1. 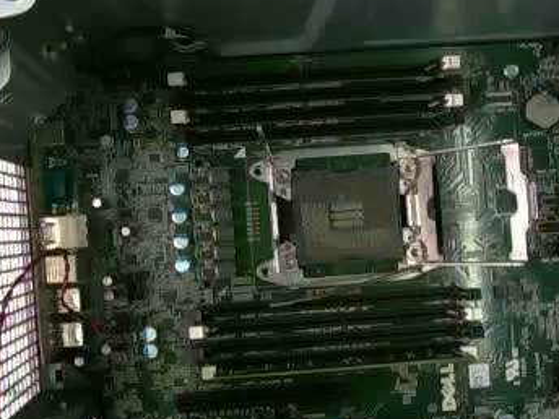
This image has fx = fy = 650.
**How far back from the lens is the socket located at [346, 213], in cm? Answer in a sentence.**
The camera is 35.8 cm from the socket located at [346, 213].

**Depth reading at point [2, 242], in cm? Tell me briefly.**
Somewhere near 26.8 cm.

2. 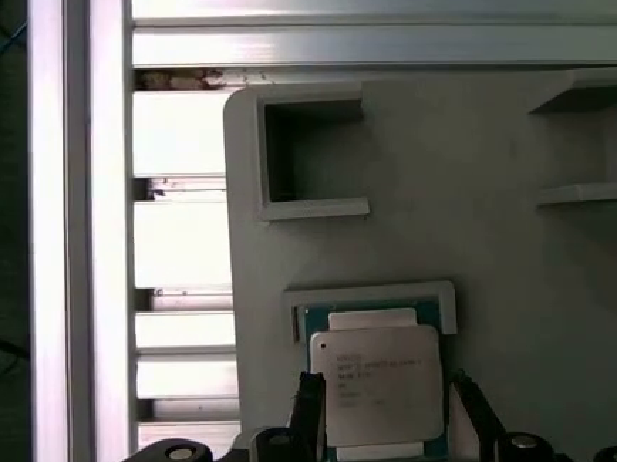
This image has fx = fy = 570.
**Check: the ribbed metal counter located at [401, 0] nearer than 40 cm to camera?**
yes

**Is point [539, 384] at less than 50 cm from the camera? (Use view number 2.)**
yes

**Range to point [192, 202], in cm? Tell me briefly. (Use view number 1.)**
Around 35.3 cm.

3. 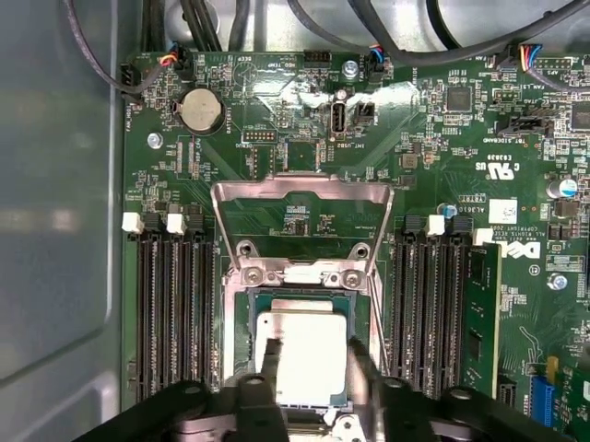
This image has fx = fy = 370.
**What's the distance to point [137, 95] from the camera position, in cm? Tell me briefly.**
Around 17.6 cm.

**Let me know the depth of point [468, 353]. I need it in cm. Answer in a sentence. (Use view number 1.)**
I'd estimate 34.4 cm.

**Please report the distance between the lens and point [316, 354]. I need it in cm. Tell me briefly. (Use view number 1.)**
Somewhere near 35.3 cm.

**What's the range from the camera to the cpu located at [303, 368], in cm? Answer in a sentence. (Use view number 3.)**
That's 17.3 cm.

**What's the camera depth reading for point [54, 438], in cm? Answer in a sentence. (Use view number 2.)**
That's 21.2 cm.

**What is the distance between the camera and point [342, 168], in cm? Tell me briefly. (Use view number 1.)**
Around 36.0 cm.

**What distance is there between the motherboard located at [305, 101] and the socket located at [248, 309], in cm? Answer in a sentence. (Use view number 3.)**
My estimate is 10.6 cm.

